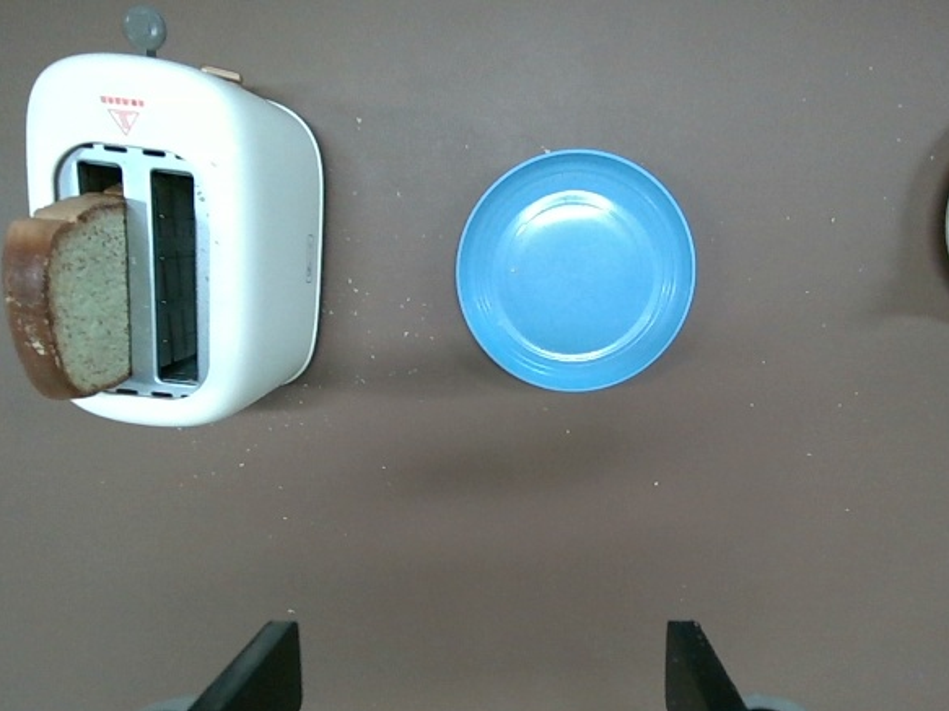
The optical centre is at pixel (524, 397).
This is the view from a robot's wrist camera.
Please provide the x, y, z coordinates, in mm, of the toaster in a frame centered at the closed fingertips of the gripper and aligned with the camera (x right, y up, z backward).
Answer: -161, 156, -220
